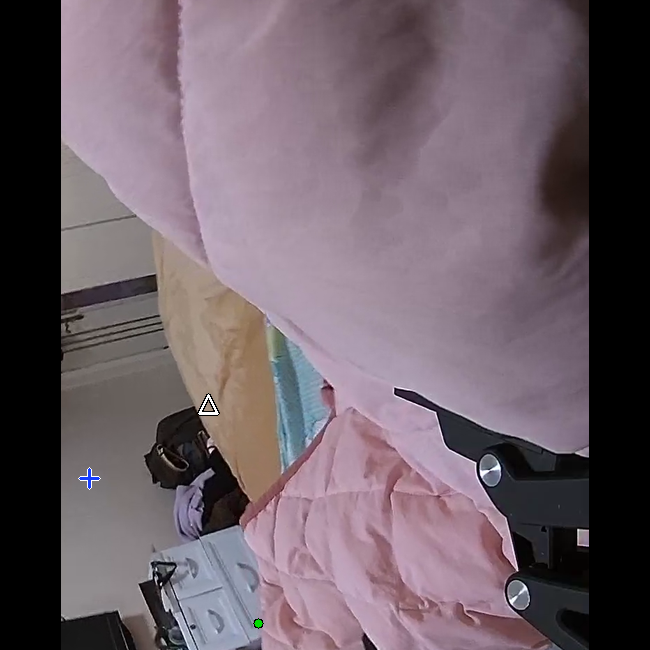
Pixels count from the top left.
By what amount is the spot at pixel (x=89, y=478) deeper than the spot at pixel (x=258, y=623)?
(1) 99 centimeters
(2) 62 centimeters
1
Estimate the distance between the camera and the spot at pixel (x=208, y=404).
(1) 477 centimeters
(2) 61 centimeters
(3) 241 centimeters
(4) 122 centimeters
4
